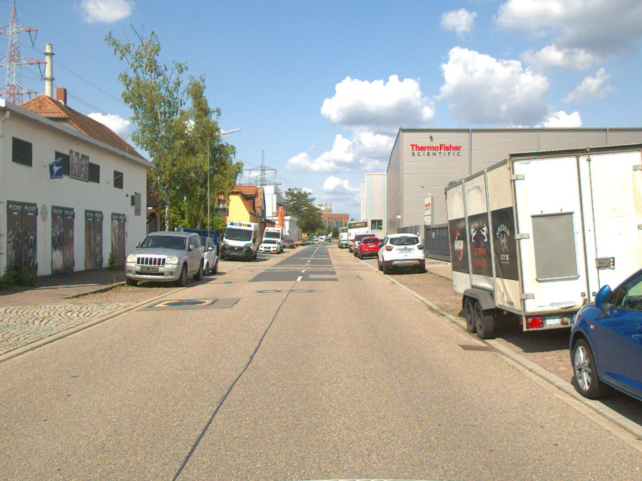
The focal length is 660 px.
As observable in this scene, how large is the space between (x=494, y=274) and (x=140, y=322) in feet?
22.7

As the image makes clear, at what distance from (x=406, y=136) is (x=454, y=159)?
466 cm

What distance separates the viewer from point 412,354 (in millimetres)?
9104

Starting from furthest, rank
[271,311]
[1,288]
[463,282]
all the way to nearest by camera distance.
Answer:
[1,288] → [271,311] → [463,282]

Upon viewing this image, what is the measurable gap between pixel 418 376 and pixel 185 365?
9.54ft

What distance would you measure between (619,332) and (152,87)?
35004 mm

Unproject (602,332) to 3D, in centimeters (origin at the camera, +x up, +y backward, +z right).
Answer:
(-84, -627, 270)

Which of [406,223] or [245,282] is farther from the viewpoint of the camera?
[406,223]

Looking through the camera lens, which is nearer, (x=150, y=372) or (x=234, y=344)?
(x=150, y=372)

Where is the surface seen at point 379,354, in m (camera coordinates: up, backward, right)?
(-1.49, -9.09, 0.80)

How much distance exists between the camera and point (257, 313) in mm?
13743

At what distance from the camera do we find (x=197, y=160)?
4028 cm

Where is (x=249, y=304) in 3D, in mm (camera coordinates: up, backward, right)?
(-1449, -15685, -1691)

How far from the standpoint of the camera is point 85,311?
46.9ft

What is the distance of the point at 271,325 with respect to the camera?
1204cm

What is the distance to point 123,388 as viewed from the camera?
7.06 metres

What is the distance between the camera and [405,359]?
28.6ft

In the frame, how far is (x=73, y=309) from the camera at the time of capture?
579 inches

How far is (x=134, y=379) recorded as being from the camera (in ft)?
25.0

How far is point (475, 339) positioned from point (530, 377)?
9.74 feet

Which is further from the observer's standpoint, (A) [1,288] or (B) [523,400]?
(A) [1,288]

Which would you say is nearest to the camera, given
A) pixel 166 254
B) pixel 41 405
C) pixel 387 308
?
pixel 41 405

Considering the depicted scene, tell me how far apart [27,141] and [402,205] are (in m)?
42.6
